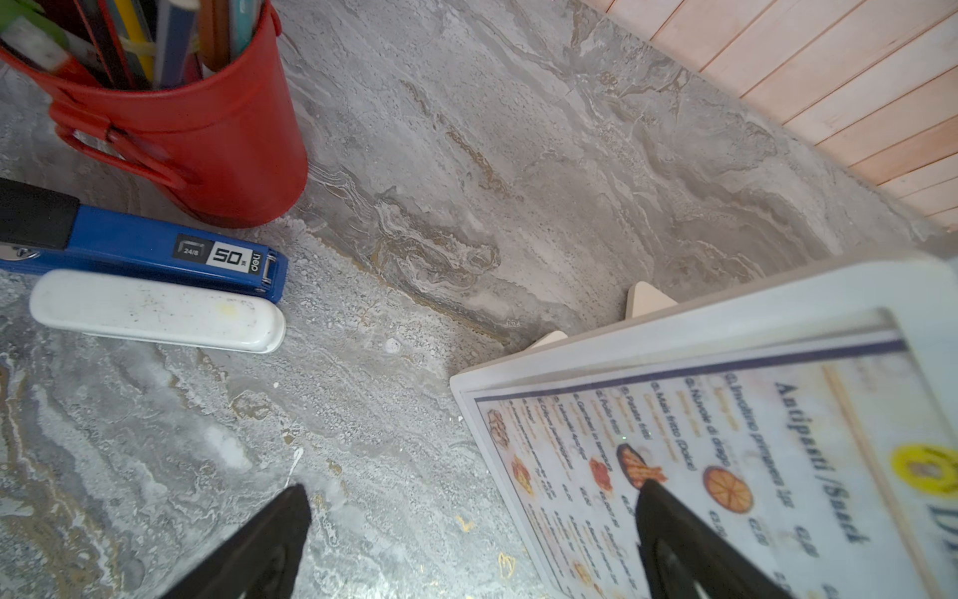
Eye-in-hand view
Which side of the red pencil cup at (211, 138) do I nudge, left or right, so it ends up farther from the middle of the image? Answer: right
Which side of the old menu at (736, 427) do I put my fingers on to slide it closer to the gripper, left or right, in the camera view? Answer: right
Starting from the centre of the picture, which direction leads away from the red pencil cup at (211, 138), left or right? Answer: right
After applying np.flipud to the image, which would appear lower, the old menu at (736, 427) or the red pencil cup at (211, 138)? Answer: the red pencil cup
